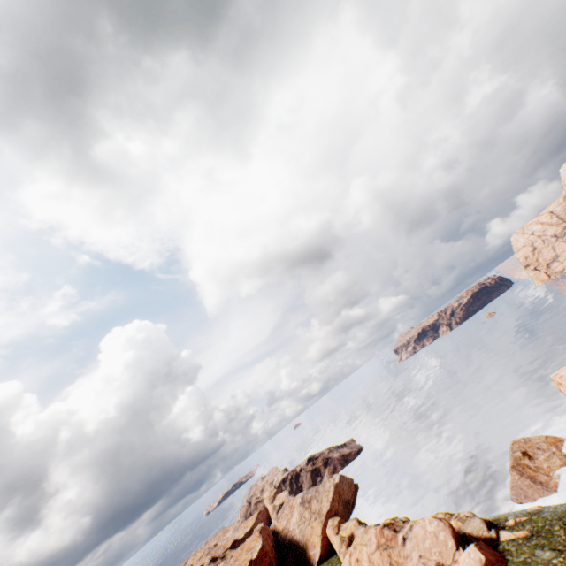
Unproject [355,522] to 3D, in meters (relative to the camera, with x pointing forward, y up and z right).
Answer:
(59.50, -50.30, 15.34)

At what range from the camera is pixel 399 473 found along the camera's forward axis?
73.6 metres

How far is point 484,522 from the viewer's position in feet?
126

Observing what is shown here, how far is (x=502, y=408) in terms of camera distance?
6744cm

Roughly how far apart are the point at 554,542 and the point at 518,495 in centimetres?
1355

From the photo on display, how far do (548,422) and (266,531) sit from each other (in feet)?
221

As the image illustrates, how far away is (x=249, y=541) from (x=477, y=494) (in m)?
50.5

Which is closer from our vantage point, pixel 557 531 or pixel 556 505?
pixel 557 531

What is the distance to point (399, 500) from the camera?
62.9 m

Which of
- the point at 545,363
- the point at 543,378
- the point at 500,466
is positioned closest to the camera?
the point at 500,466

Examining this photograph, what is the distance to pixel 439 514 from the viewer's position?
4362cm

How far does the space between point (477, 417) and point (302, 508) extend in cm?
5186

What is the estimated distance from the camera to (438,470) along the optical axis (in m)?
62.9

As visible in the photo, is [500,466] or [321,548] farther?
[321,548]

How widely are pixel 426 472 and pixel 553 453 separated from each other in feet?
92.4

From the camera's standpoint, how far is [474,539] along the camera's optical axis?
37156 mm

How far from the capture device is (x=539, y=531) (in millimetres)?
33531

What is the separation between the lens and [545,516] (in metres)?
36.0

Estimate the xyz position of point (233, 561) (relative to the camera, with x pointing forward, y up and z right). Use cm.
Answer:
(6353, -6244, -1122)

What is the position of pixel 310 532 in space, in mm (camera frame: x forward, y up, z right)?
(66188, -58431, 6515)

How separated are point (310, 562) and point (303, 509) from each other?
1636cm

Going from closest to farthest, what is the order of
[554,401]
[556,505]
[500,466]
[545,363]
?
[556,505]
[500,466]
[554,401]
[545,363]

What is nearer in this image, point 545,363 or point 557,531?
point 557,531
